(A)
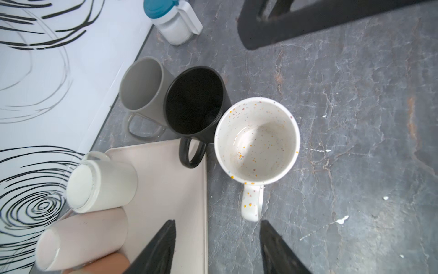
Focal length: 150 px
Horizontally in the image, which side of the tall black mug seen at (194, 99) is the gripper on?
right
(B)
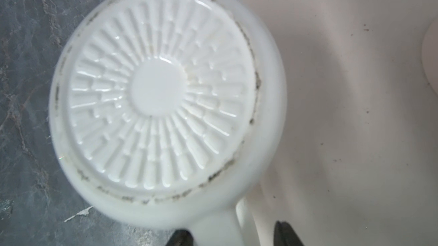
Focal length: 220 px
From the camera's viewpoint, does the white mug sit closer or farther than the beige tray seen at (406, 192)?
closer
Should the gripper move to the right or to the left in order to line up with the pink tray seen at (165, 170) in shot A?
left
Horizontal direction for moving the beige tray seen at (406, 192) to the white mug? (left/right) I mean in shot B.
left
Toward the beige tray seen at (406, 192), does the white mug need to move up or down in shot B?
down
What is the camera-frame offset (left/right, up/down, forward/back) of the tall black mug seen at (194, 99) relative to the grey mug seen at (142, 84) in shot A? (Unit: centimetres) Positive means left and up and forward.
(-8.3, -2.1, +0.5)
